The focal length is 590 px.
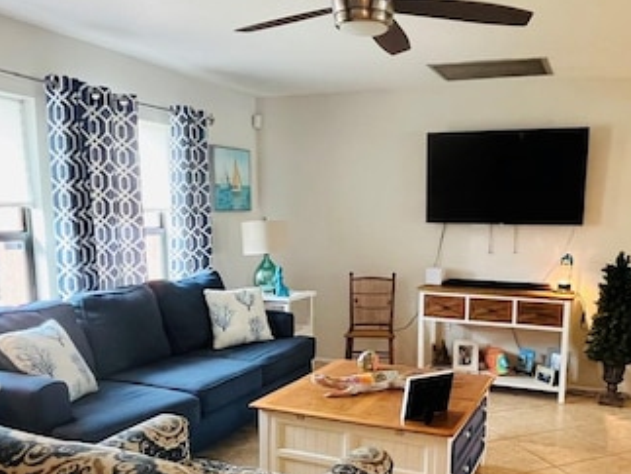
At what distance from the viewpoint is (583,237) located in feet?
14.6

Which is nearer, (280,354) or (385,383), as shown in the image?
(385,383)

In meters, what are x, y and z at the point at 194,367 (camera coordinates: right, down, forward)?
(-0.70, 0.78, 3.48)

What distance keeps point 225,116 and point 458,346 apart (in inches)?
109

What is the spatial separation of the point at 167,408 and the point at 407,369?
123cm

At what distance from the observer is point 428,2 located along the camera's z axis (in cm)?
235

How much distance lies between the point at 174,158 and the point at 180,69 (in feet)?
2.19

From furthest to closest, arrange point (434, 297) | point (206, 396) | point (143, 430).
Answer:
1. point (434, 297)
2. point (206, 396)
3. point (143, 430)

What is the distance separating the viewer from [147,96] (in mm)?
4538

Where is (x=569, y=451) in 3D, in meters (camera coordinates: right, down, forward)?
(1.51, 1.28, 3.20)

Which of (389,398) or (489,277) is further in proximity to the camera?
(489,277)

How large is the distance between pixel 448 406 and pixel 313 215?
3.20m

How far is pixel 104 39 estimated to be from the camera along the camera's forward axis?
4031mm

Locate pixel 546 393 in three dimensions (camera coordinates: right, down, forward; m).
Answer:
(1.84, 1.25, 4.36)

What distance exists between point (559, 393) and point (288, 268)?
2726 millimetres

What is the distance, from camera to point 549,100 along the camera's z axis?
458cm

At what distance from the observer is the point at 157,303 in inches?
154

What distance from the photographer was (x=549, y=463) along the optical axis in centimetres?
305

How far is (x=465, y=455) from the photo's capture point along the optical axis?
8.60 ft

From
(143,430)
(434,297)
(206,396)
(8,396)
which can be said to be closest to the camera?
(143,430)

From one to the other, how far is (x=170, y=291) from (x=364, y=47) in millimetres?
2023

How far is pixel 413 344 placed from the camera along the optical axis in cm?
509

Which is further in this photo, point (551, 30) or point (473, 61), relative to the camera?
point (473, 61)
